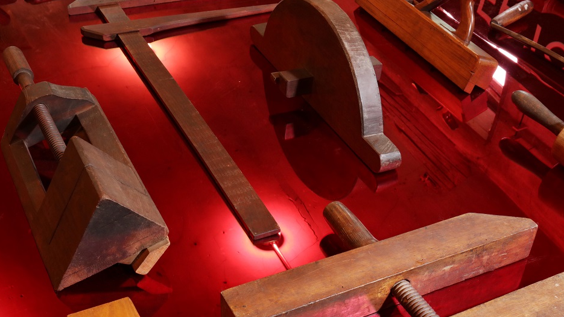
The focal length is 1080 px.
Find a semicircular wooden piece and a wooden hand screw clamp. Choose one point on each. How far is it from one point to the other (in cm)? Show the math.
Semicircular wooden piece: at (330, 72), depth ~ 149.9 cm
Wooden hand screw clamp: at (79, 183), depth ~ 122.1 cm
Offset in the image plane ~ 32.4 cm
Depth offset = 149.9 - 122.1 = 27.8 cm
Straight-line distance = sqrt(offset in the image plane**2 + depth offset**2) = sqrt(32.4**2 + 27.8**2) = 42.7 cm
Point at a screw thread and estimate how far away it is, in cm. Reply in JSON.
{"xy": [49, 131], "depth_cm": 133.4}
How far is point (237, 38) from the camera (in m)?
1.75
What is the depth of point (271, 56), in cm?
166.8
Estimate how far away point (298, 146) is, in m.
1.52
